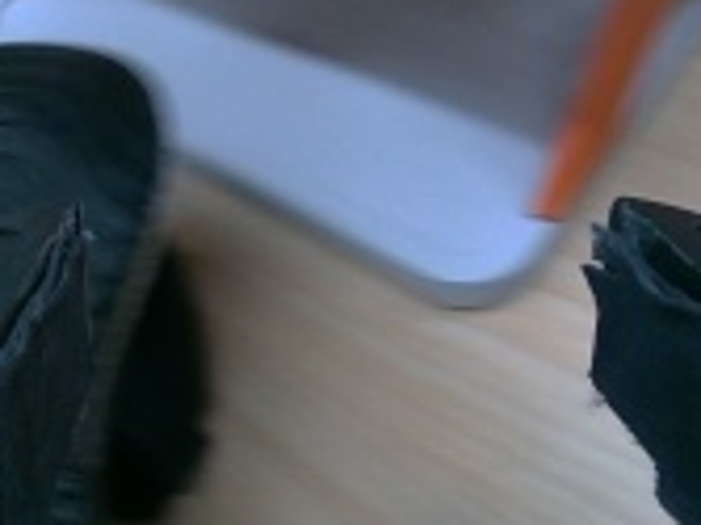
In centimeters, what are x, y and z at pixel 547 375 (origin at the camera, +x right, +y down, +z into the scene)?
(5.0, 2.9, 24.2)

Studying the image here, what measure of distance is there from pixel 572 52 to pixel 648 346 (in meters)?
0.213

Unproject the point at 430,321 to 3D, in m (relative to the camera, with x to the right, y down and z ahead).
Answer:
(0.021, 0.016, 0.255)

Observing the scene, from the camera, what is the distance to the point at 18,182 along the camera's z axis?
19.6 cm

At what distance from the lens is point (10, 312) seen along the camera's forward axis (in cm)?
7.5

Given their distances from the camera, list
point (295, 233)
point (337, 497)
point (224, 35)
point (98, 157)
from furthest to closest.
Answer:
point (224, 35) → point (295, 233) → point (337, 497) → point (98, 157)

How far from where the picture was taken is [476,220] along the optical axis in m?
0.258

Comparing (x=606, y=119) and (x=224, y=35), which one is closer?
(x=606, y=119)

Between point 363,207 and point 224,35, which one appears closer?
point 363,207

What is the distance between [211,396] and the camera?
0.821ft

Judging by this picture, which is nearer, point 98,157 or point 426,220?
point 98,157

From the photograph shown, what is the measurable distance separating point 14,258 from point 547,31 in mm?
244

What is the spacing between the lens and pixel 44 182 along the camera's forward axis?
19.6cm

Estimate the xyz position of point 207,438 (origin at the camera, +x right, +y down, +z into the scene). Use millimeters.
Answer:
(-38, 46, 244)

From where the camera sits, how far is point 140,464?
8.91 inches

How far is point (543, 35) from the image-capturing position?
29.6 centimetres

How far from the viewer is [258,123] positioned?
0.956 ft

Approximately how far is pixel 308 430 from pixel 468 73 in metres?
0.124

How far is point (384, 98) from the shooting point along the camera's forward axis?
0.289m

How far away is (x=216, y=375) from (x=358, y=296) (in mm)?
46

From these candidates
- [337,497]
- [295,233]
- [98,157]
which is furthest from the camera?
[295,233]

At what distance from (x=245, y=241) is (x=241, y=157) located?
0.028 metres

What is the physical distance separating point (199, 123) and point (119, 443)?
4.59 inches
